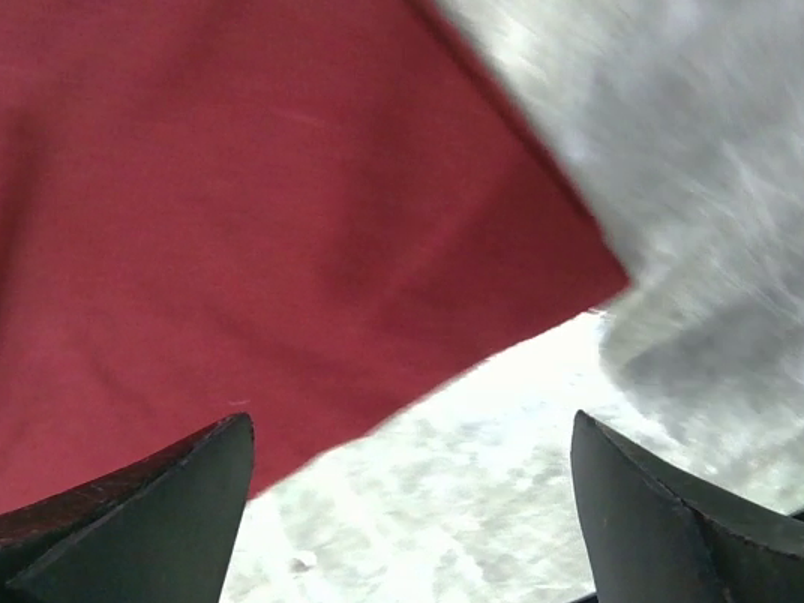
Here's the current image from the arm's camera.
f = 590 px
To line up with the cloth at pixel (273, 210), the gripper must shift left.
The axial distance from the jaws to the cloth at pixel (273, 210) is 2.3 inches.
